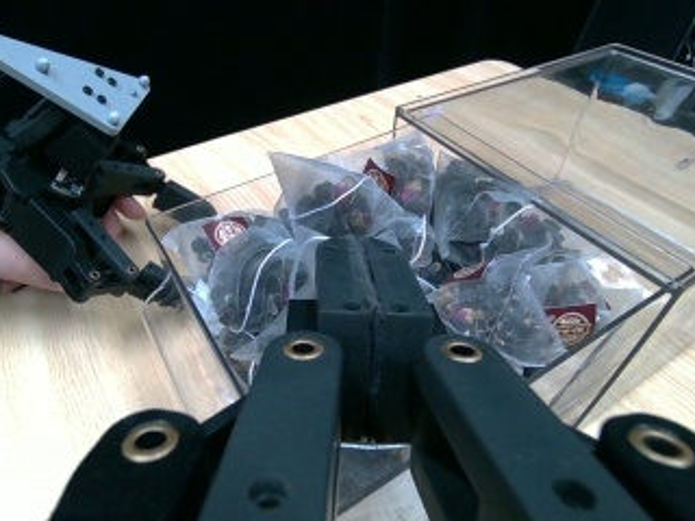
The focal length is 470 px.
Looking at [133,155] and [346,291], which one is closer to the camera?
[346,291]

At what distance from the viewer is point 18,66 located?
19.5cm

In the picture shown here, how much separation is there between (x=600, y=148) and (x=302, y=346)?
37.0 centimetres

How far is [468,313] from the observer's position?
0.175 meters

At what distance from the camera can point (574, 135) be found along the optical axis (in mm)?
380

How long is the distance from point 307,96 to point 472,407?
1.246 m

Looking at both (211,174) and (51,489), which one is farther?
(211,174)

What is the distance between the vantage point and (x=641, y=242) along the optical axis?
0.359 m

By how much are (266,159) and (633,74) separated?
0.923ft

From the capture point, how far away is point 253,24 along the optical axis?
1.032m

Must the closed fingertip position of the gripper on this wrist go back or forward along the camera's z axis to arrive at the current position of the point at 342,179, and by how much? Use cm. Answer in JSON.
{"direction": "forward", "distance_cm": 9.0}

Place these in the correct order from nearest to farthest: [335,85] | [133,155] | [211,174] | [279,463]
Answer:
[279,463] → [133,155] → [211,174] → [335,85]

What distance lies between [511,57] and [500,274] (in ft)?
4.943

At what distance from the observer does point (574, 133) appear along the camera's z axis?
37.8cm

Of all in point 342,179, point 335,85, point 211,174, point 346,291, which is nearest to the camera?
point 346,291

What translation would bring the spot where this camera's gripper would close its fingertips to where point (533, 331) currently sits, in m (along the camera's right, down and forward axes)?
(0.064, 0.017, 0.059)

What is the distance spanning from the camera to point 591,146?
14.79 inches

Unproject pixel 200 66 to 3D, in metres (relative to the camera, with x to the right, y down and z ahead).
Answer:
(-0.324, -0.428, 1.017)

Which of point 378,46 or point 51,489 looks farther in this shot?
point 378,46

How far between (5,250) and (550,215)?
11.02 inches

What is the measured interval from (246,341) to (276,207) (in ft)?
0.237

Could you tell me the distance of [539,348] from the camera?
17.0cm

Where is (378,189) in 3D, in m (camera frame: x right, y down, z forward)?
(0.013, -0.030, 0.203)

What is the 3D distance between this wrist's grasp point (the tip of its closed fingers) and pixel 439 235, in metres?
0.112

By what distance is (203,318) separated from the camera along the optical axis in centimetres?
17.4

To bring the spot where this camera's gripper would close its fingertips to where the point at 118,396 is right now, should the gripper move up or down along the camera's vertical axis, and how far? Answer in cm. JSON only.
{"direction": "down", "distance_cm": 6.5}

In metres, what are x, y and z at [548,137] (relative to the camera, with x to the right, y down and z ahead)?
(0.149, -0.092, 0.362)
